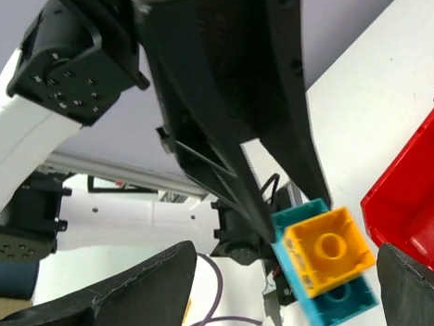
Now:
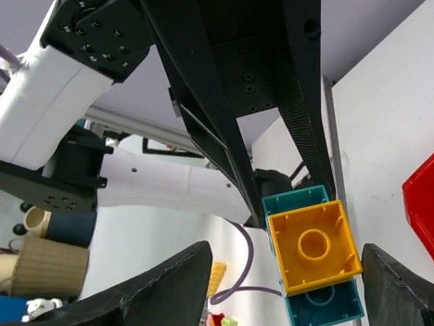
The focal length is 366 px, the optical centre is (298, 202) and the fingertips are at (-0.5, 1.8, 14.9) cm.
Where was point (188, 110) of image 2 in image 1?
[185, 145]
